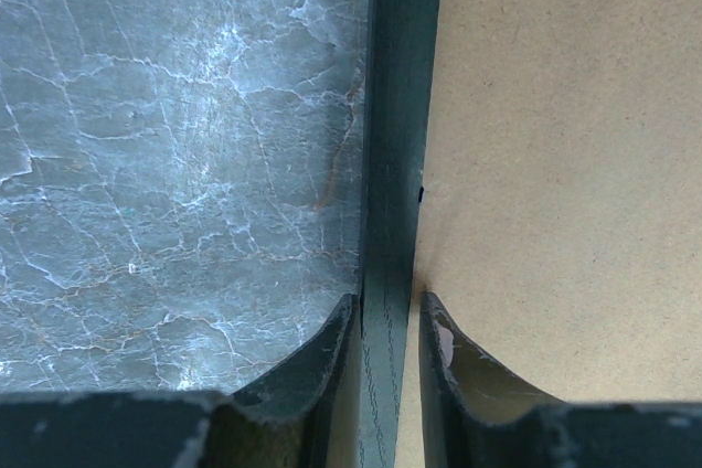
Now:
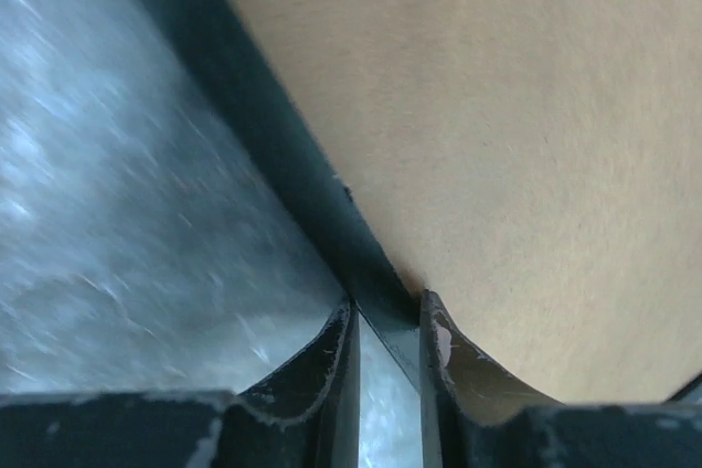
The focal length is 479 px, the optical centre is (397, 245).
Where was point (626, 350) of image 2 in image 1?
out of view
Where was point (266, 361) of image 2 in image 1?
hidden
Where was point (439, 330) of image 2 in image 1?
on the gripper
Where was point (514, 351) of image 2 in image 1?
hidden
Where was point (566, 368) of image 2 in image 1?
hidden
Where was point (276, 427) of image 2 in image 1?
on the gripper
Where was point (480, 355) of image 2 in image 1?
on the gripper
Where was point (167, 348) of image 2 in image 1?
[256, 372]
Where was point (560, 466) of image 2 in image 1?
on the gripper
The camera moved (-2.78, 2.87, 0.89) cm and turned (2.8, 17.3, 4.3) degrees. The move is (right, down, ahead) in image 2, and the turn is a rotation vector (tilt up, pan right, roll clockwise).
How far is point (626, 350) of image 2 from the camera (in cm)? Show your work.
In image 1: out of view, so can't triangulate
Depth by eye ≈ 22.7 cm
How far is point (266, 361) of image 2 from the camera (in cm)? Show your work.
In image 1: hidden, so can't triangulate
Depth by eye ≈ 15.0 cm
